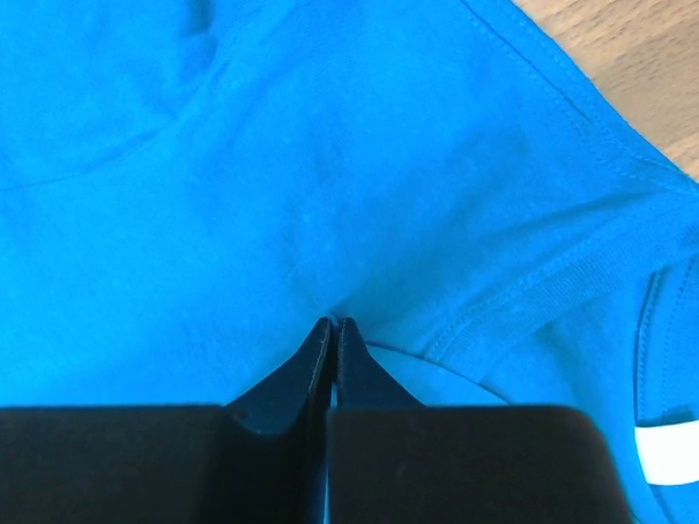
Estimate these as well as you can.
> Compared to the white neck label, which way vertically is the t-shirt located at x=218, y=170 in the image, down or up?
Up
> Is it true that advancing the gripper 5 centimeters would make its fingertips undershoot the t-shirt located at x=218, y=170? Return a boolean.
False
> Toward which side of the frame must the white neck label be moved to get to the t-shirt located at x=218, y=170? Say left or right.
Left
